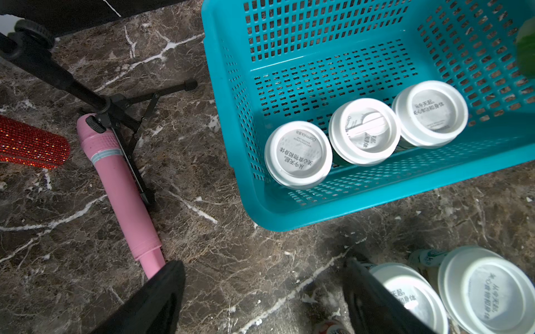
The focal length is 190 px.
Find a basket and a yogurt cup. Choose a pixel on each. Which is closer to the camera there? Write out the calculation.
Basket: at (298, 57), depth ≈ 30.9 cm
Yogurt cup: at (298, 153), depth ≈ 20.5 cm
Compare the depths: 20.5 < 30.9
Closer: yogurt cup
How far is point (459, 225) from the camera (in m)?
0.248
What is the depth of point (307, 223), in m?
0.159
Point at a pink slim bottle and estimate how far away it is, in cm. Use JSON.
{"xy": [101, 147], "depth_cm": 24.8}
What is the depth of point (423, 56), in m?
0.304
